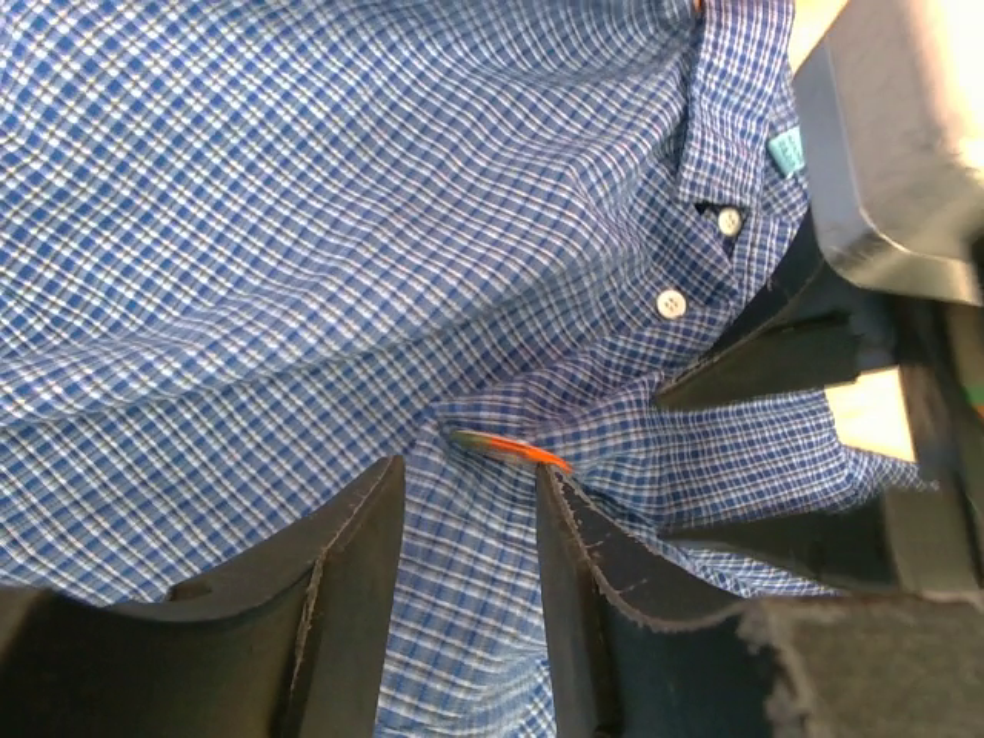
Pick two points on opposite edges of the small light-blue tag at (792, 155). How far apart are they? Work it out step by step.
True size ≈ 1.9 cm
Edges: (781, 134), (799, 169)
Size in pixels = √((799 - 781)² + (169 - 134)²) = 39 px
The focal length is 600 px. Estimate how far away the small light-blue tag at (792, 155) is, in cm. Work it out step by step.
Distance = focal length · true size / size in pixels = 600 · 1.9 / 39 = 29.2 cm
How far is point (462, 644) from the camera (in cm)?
19.1
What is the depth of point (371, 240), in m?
0.224
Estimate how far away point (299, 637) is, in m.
0.068
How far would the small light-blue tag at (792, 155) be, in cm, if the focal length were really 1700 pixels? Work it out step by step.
Distance = focal length · true size / size in pixels = 1700 · 1.9 / 39 = 82.8 cm
